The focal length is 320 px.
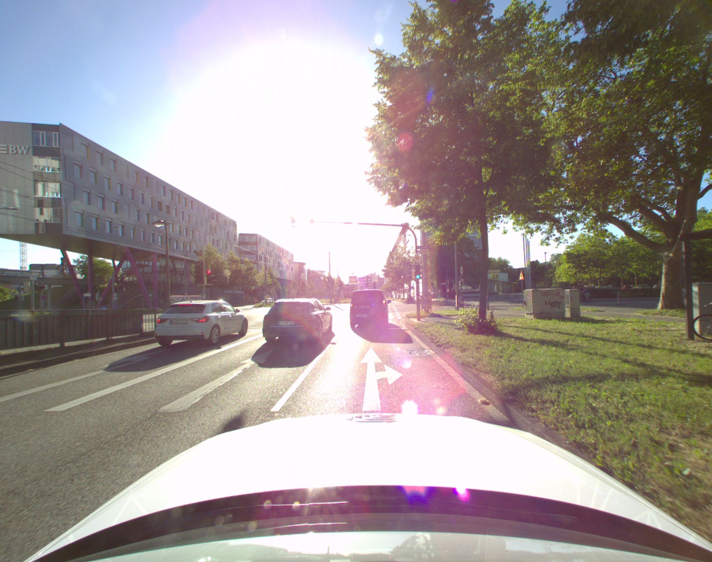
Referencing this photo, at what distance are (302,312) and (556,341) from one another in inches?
266

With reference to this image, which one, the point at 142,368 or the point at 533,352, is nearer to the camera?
the point at 533,352

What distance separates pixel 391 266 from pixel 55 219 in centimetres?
5285

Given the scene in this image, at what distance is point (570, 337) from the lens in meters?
8.69

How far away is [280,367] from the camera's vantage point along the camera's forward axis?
22.6ft

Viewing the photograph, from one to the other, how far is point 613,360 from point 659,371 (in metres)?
0.87

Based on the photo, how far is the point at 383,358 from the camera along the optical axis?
24.2 feet

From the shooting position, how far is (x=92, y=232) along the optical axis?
53.3 metres

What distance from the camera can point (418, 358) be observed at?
24.4 ft

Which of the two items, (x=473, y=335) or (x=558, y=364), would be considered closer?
(x=558, y=364)

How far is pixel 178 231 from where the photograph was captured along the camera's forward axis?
77721mm

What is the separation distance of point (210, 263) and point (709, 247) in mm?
78302

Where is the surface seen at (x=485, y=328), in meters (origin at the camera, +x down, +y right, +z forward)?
(1.56, 4.34, 10.40)

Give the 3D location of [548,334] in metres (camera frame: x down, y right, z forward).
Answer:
(1.62, 5.90, 9.44)

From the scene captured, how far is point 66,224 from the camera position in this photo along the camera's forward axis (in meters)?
49.2

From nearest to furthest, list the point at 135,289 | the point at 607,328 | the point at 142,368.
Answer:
the point at 142,368 < the point at 607,328 < the point at 135,289

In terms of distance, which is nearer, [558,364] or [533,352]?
[558,364]

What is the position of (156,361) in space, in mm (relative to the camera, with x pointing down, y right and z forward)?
(1911, -4732, 7666)

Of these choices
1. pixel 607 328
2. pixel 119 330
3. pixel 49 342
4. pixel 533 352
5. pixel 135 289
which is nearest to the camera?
pixel 533 352

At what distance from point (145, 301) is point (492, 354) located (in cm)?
8413

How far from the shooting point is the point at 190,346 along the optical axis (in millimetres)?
9895

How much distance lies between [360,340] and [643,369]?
708 centimetres

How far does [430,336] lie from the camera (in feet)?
32.3
